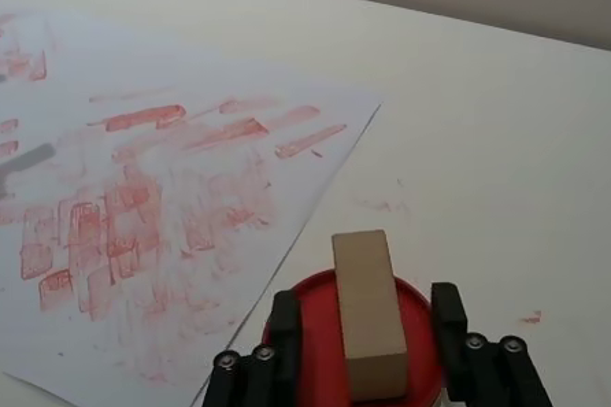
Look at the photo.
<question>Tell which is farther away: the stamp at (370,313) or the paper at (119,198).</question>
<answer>the paper</answer>
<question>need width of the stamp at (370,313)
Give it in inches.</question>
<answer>around 0.7 in</answer>
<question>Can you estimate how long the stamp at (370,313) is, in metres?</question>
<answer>around 0.049 m</answer>
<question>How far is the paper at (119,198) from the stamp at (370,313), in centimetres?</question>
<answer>around 14.9 cm</answer>
